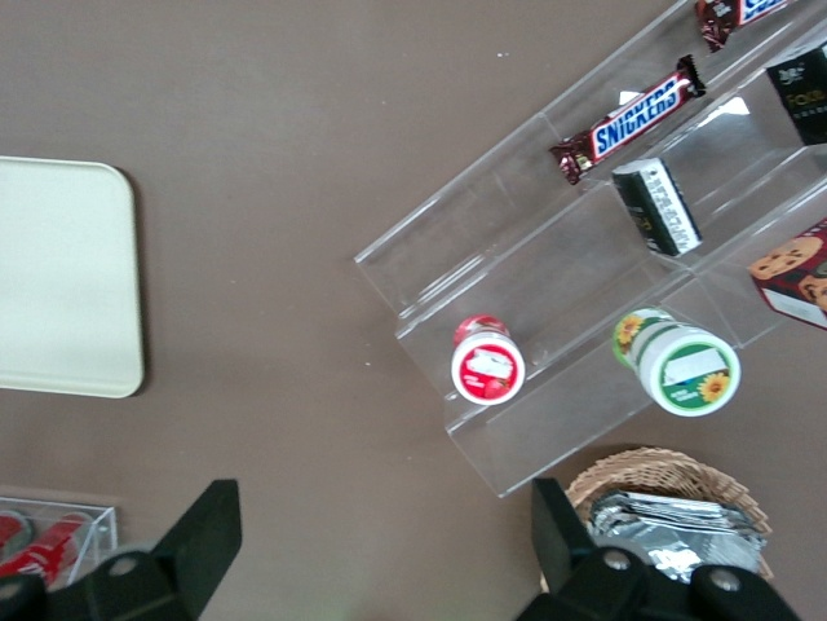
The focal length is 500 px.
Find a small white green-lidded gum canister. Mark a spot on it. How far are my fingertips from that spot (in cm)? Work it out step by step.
Where the fingertips would meet: pixel (388, 482), depth ≈ 15.5 cm
Small white green-lidded gum canister: pixel (688, 368), depth ≈ 30.6 cm
Forward = object depth - fingertip depth = 30.6 - 15.5 = 15.1 cm
Right of the fingertips ≈ 17.6 cm
Down from the fingertips ≈ -1.8 cm
Distance = sqrt(forward^2 + right^2 + down^2) = sqrt(15.1^2 + 17.6^2 + (-1.8)^2) = 23.3 cm
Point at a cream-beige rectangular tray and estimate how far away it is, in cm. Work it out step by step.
Location: (70, 303)
Edge pixels: (71, 162), (71, 392)
Apparent size = 392 - 162 = 230 px
Physical size ≈ 26.6 cm
Distance = focal length * physical size / apparent size = 500 * 26.6 / 230 = 57.8 cm
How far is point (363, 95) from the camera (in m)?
0.50
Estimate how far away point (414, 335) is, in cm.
51.0
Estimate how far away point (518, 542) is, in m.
0.60
